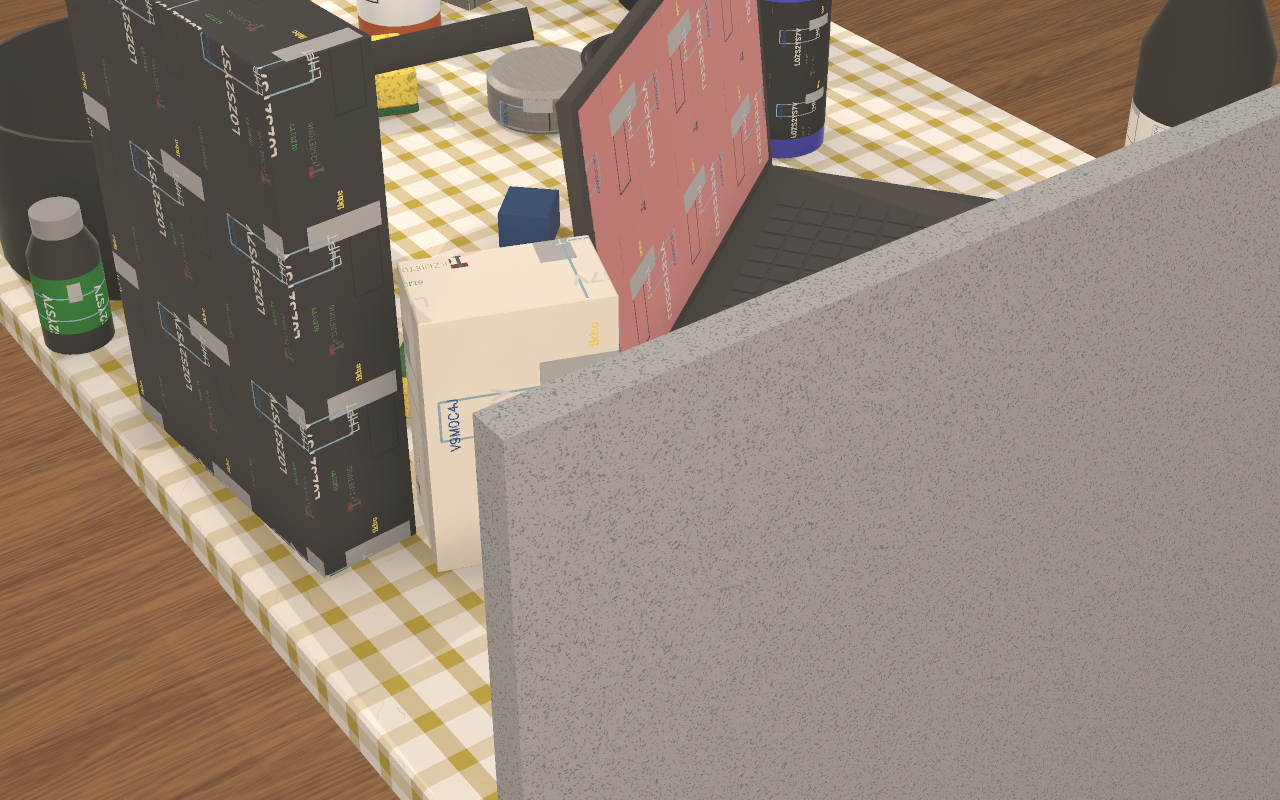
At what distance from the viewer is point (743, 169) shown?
128.5cm

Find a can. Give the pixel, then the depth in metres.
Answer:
(531, 87), 1.401 metres

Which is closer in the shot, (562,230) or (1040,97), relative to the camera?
(562,230)

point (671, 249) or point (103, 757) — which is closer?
point (671, 249)

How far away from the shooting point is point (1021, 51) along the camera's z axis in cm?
319.2

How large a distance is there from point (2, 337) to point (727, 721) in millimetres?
1903

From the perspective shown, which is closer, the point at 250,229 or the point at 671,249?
the point at 250,229

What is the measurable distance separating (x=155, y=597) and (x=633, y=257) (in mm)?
1162

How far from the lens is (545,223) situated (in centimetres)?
126.4

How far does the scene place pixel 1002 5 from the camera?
10.968 feet

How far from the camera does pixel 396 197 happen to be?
4.398 ft

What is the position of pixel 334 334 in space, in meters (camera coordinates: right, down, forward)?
(-0.149, -0.032, 0.936)

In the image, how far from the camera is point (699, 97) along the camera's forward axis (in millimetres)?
1179

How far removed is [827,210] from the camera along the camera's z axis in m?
1.298

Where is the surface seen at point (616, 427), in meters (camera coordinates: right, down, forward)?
(-0.008, 0.010, 0.689)

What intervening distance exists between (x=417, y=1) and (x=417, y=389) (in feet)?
2.113

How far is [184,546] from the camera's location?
215.5cm

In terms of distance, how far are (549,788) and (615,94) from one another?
1.373 ft

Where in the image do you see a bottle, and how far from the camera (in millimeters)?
[67,278], 1151 millimeters
